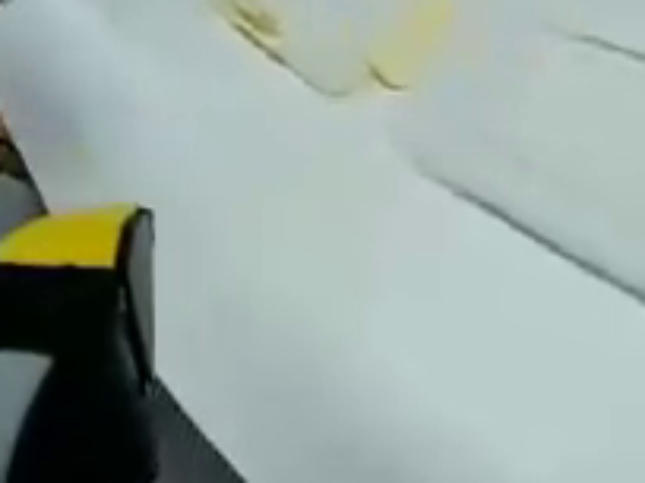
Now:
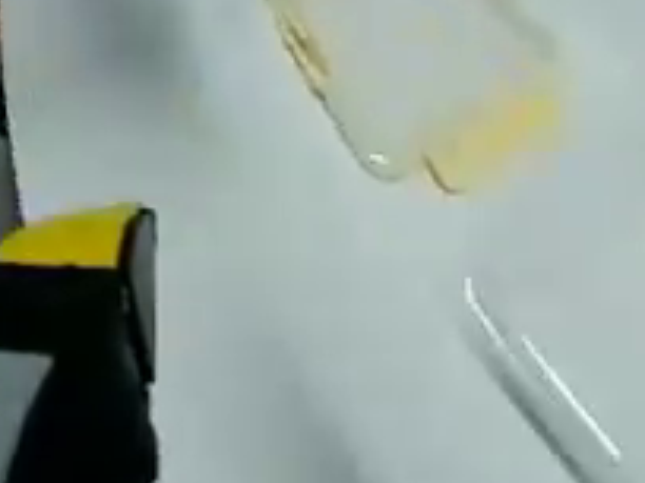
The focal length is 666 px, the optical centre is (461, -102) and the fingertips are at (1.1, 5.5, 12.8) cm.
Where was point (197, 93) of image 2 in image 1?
[178, 89]
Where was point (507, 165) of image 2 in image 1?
[434, 61]
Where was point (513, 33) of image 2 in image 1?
out of view
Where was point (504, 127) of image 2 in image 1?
[425, 37]
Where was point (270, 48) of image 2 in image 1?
[228, 39]
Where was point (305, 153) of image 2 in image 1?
[272, 97]
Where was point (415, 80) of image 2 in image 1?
[350, 23]
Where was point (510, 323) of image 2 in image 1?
[461, 163]
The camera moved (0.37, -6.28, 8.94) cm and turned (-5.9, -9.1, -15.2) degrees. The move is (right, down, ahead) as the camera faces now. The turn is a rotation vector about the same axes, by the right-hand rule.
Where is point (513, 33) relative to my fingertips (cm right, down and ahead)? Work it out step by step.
Match in image 1: out of view, so can't triangulate
Estimated depth ≈ 32.4 cm
Right of the camera = (x - centre x) × depth / focal length = (513 - 461) × 32.4 / 666 = 2.5 cm
Down from the camera = (y - centre y) × depth / focal length = (33 - (-102)) × 32.4 / 666 = 6.6 cm
Offset = (right, down, depth) - fingertips = (2.5, 6.6, 32.4) - (1.1, 5.5, 12.8) = (1.4, 1.1, 19.6) cm
If I closed now, would that point be between the fingertips? no
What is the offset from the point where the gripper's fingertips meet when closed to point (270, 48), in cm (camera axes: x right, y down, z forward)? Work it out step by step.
Match in image 1: (228, 39)
Lens distortion: large, but it mostly cancels out here
With the camera's turn undone = (228, 39) rotated by (5.9, 9.1, 15.2) degrees = (324, -84)
Disparity in y = -84 - 48 = -132 px
Pixels from centre = -84 - (-102) = 18 px
Depth = (focal length × move down - pixels from centre × move ahead) / disparity = (666 × (-6.28) - 18 × 8.94) / (-132) = (-4182.48 - 160.92) / (-132) = -4343.4 / (-132) = 32.9 cm
Right of the camera ≈ -9.9 cm
Down from the camera ≈ 7.8 cm
Offset = (right, down, depth) - fingertips = (-9.9, 7.8, 32.9) - (1.1, 5.5, 12.8) = (-11.0, 2.3, 20.1) cm
If I closed now, would that point be between the fingertips? no
